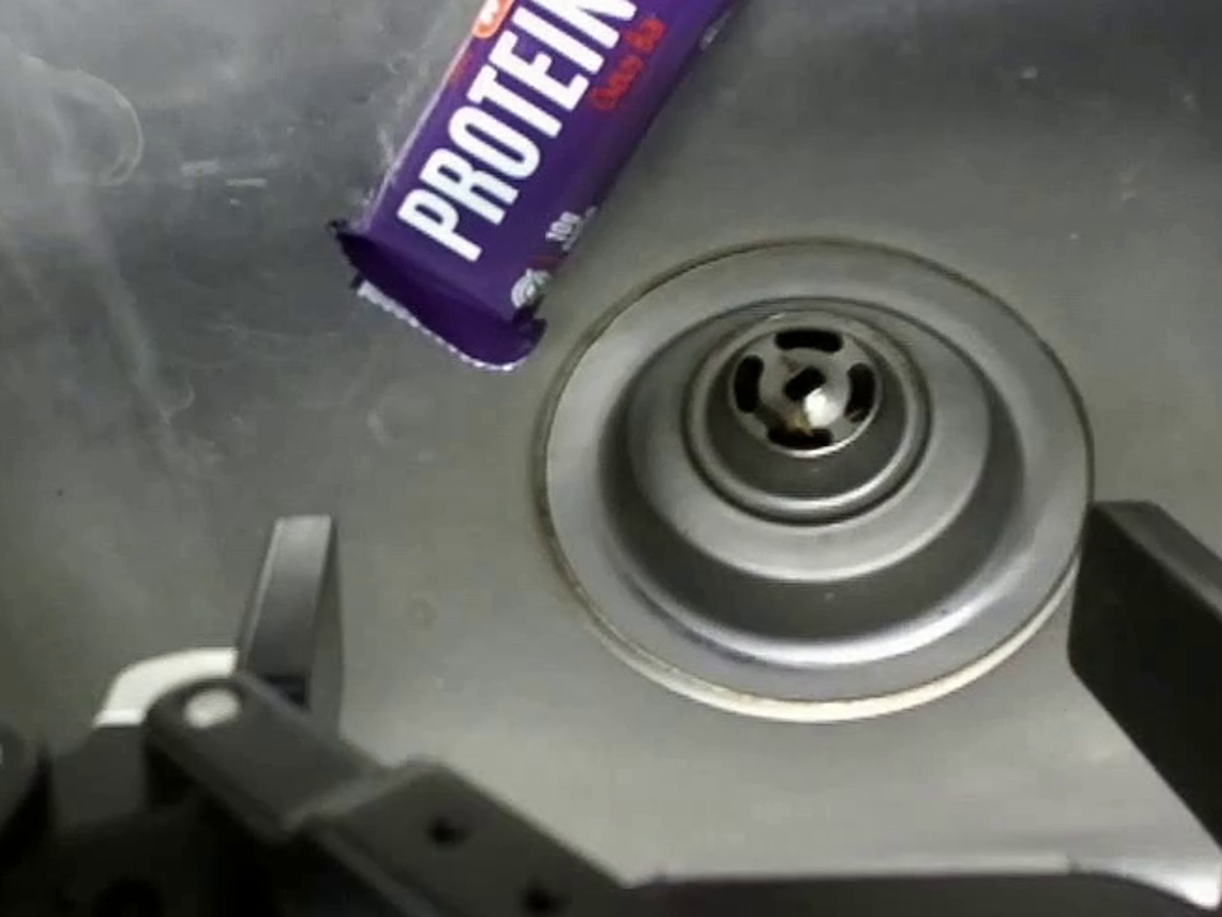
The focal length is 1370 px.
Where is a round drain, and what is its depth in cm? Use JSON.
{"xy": [816, 426], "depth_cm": 31.5}
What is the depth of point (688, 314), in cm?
28.2
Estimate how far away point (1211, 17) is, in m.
0.231
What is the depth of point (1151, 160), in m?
0.244
